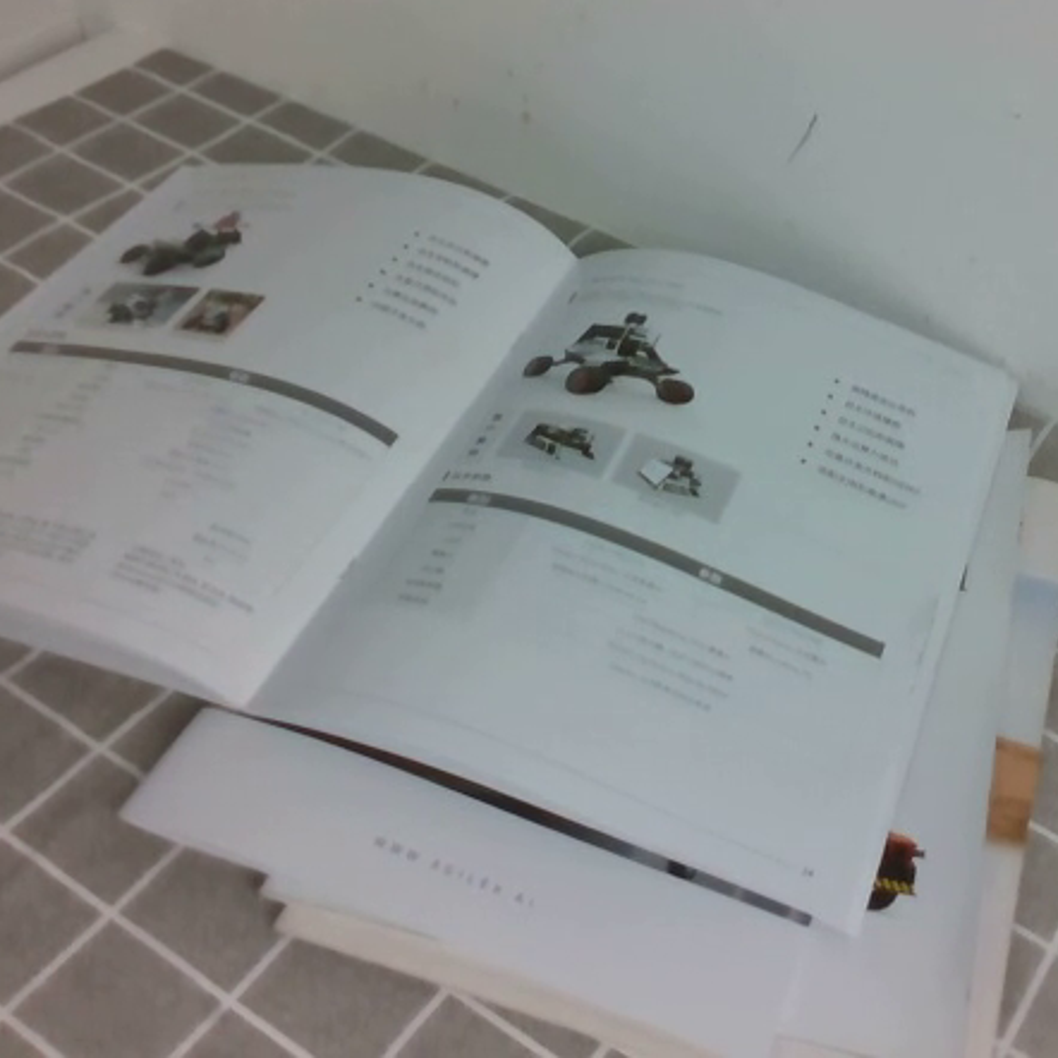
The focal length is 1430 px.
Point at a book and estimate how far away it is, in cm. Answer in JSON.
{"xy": [597, 537], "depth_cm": 52.7}
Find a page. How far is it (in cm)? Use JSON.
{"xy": [180, 436], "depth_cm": 54.6}
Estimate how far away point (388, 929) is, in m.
0.434
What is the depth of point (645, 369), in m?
0.594
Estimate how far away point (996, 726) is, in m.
0.508
